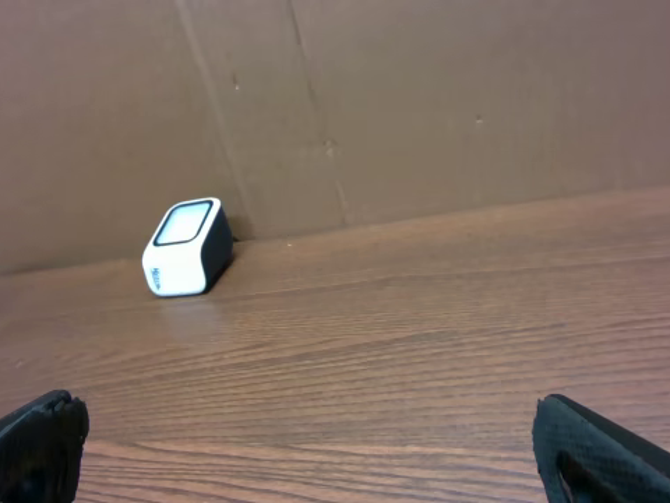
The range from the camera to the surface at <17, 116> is 695 millimetres.
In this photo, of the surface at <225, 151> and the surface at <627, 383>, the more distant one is the surface at <225, 151>.
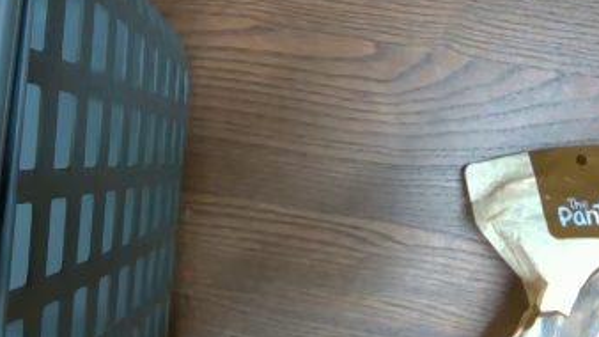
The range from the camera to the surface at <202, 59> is 425 millimetres.
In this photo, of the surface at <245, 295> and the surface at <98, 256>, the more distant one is the surface at <245, 295>.
